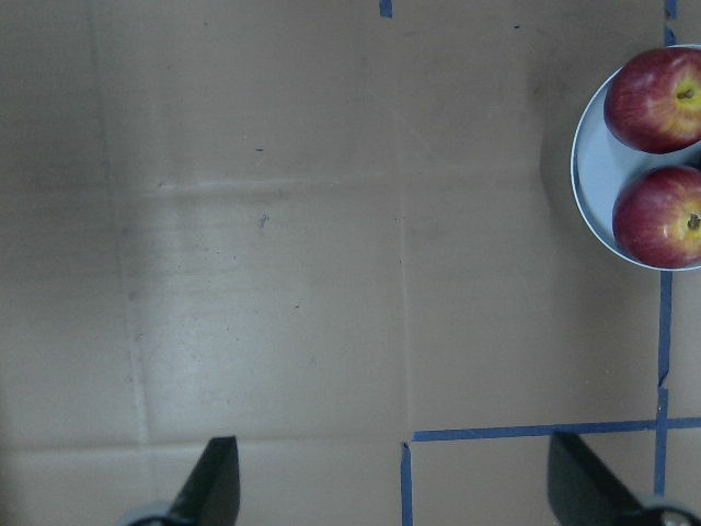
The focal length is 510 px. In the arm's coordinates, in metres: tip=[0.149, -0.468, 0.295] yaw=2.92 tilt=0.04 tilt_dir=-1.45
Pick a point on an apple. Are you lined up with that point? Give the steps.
Apple: at (653, 95)
Spot straight below the gripper: (373, 306)
Error right in the image ≈ 0.203 m
Error up in the image ≈ 0.159 m
Image right, in the arm's axes = (cos(yaw), sin(yaw)) = (cos(2.92), sin(2.92)) = (-0.976, 0.220)
Image up, in the arm's axes = (-sin(yaw), cos(yaw)) = (-0.220, -0.976)
Move = error right × image right + error up × image up = 0.203 × (-0.976, 0.220) + 0.159 × (-0.220, -0.976) = (-0.233, -0.111) m
New position = tip + move = (0.149, -0.468) + (-0.233, -0.111) = (-0.084, -0.579) m
Distance to move = √((-0.233)² + (-0.111)²) = 0.258 m
Lined up (within 0.02 m)? 0.258 ≥ 0.02, so no
